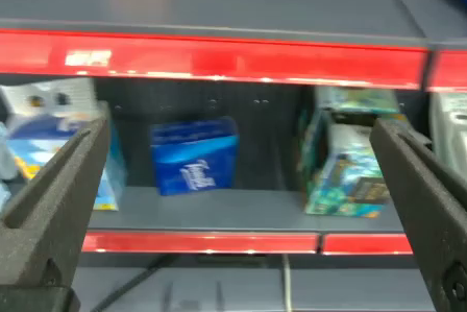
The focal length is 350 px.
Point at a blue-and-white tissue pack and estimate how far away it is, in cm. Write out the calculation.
Position in the image: (195, 145)
Opposite edges: (154, 161), (235, 151)
Size in pixels = √((235 − 154)² + (161 − 151)²) = 82 px
True size ≈ 14.6 cm
Distance = focal length × true size ÷ size in pixels = 350 × 14.6 ÷ 82 = 62.3 cm
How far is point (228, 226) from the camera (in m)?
0.651
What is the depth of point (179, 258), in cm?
101.1
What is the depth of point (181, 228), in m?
0.643
